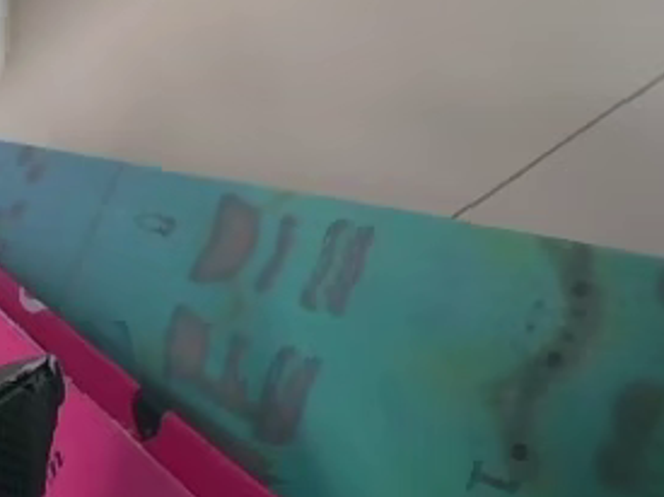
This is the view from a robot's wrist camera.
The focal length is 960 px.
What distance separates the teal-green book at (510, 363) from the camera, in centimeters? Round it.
Looks like 11 cm.

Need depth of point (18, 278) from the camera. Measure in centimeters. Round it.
Roughly 18 cm from the viewpoint.

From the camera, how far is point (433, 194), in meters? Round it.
Approximately 0.17 m.

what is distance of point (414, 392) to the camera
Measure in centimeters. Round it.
Maybe 12 cm.

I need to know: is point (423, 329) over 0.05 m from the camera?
Yes.

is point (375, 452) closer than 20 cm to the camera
Yes.

